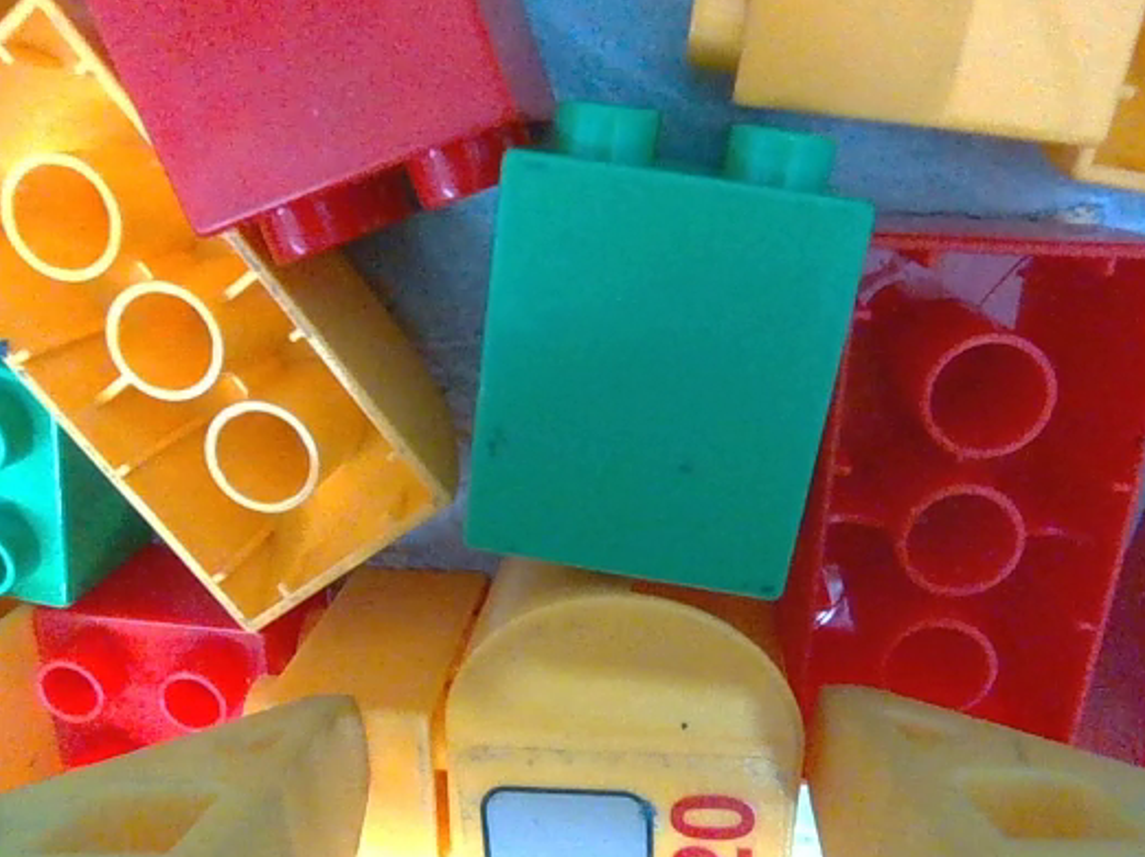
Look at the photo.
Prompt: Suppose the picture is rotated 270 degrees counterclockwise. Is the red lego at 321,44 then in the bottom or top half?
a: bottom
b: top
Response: b: top

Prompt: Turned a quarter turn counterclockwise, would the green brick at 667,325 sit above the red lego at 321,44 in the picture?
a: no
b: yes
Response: b: yes

